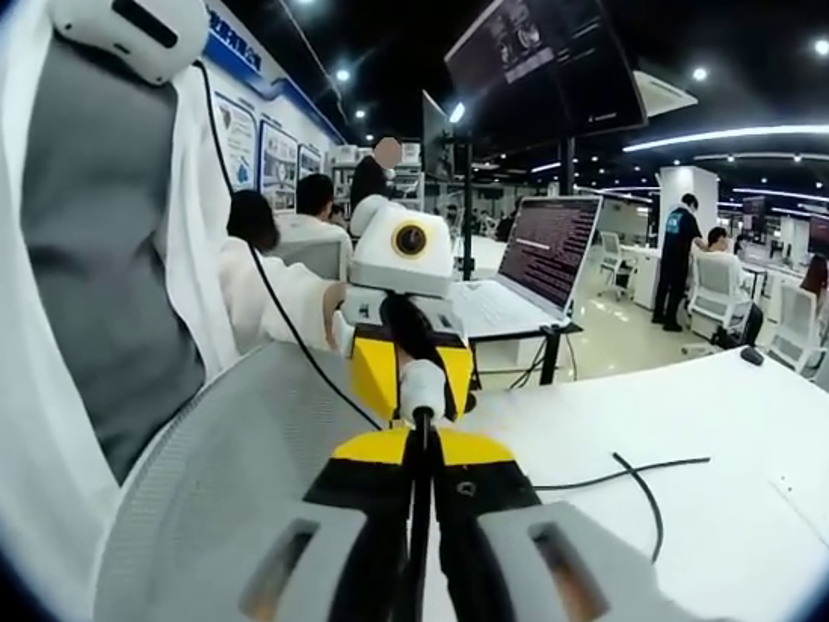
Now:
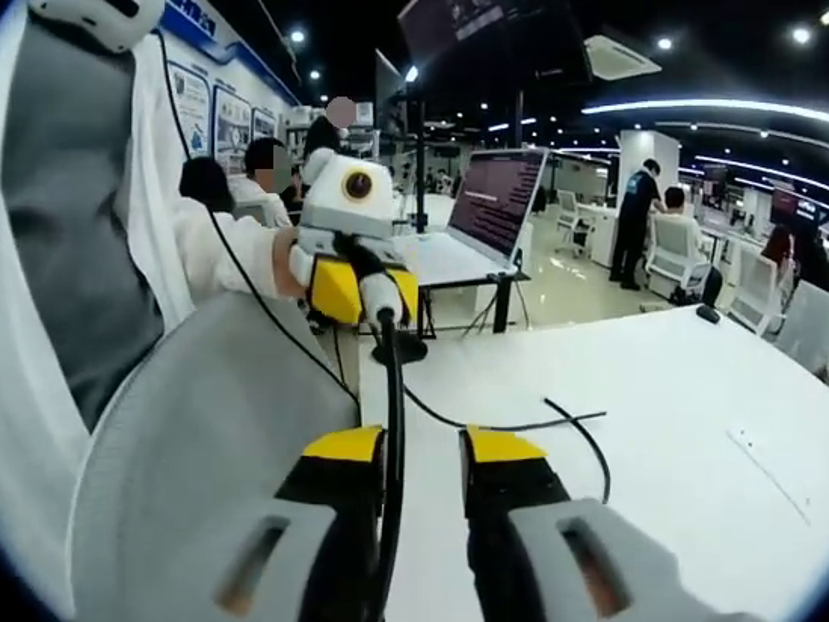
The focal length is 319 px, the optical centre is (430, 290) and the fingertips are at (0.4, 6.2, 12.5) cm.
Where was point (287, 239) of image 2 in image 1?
[335, 296]
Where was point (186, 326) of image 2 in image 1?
[230, 375]
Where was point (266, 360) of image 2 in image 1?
[309, 409]
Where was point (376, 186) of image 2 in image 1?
[431, 241]
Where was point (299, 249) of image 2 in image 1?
[341, 317]
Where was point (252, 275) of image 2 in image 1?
[300, 327]
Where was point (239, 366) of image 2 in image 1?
[283, 419]
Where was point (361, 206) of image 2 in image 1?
[414, 262]
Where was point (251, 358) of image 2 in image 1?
[294, 407]
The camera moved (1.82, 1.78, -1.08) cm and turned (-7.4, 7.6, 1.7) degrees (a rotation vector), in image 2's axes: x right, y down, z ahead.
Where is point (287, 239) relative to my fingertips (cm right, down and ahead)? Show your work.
Same point in image 1: (335, 296)
Lens distortion: too large to triangulate
Depth by eye ≈ 30.0 cm
Right of the camera ≈ -14.5 cm
Down from the camera ≈ -5.2 cm
Offset = (right, down, depth) − fingertips = (-14.5, -5.2, 30.0) − (0.4, 6.2, 12.5) = (-14.9, -11.4, 17.5) cm
If I closed now, would that point be between the fingertips? no
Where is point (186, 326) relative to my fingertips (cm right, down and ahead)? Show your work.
Same point in image 1: (230, 375)
Lens distortion: too large to triangulate
Depth by eye ≈ 21.4 cm
Right of the camera ≈ -20.9 cm
Down from the camera ≈ 3.2 cm
Offset = (right, down, depth) − fingertips = (-20.9, 3.2, 21.4) − (0.4, 6.2, 12.5) = (-21.3, -3.0, 8.9) cm
If I closed now, would that point be between the fingertips? no
